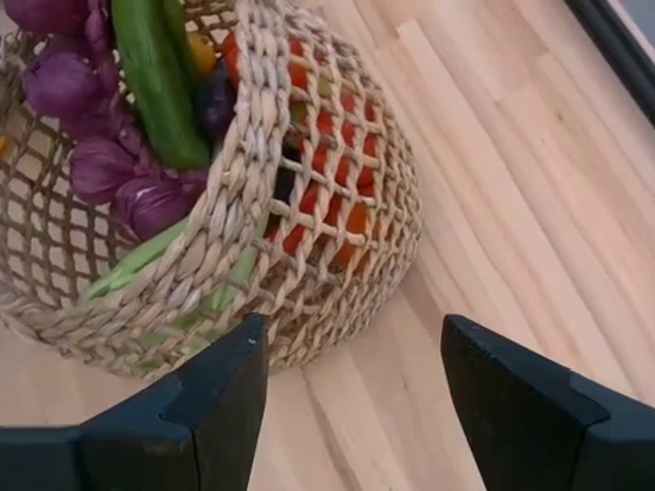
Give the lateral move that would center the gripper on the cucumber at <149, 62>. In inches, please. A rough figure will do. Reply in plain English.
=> The left/right displacement of the cucumber at <149, 62> relative to the tool tip is 5 in left.
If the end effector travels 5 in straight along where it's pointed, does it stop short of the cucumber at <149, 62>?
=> Yes
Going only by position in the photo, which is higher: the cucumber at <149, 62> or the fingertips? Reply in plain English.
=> The cucumber at <149, 62> is higher in the photo.
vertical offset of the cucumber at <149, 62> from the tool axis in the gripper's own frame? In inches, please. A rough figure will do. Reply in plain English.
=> The up/down offset of the cucumber at <149, 62> from the tool axis, in the tool frame, is 3 in up.
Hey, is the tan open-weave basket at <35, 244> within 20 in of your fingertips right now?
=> Yes
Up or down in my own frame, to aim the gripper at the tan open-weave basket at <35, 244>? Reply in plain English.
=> To aim directly at the tan open-weave basket at <35, 244>, the end effector must shift, in its own frame, down.
